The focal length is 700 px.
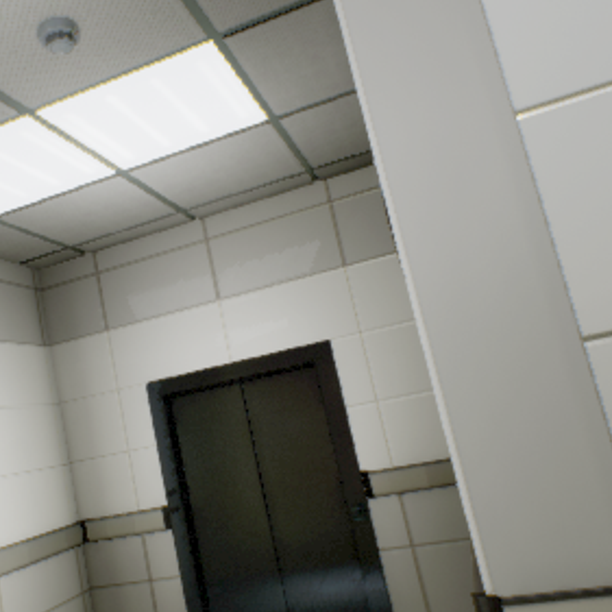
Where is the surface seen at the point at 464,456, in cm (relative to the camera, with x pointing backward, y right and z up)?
(-151, 31, -31)

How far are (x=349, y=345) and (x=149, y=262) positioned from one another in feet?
5.74

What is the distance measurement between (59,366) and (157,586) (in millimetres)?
1936

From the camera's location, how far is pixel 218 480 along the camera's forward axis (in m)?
5.34

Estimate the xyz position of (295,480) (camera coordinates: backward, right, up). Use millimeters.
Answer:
(-5224, -114, -1301)

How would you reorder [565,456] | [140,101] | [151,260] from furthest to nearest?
1. [151,260]
2. [140,101]
3. [565,456]

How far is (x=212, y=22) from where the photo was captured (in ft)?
9.78

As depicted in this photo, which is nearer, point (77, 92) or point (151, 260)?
point (77, 92)

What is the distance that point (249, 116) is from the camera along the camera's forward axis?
13.0 feet

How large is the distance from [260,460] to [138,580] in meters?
1.35

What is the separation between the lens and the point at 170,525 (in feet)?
17.1

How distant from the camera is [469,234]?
1559 mm

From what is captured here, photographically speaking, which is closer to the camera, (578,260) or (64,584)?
(578,260)

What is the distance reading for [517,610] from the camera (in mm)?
1432

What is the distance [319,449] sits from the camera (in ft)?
17.1

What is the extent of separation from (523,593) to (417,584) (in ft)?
12.0

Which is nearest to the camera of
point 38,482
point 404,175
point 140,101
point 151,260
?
point 404,175

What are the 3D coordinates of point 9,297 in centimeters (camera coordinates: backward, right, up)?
(-524, -237, 7)

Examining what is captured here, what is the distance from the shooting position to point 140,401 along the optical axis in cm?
543

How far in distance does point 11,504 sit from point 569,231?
4.35 metres

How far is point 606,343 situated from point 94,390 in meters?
4.69

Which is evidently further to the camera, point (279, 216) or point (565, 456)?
point (279, 216)

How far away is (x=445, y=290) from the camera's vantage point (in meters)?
1.55
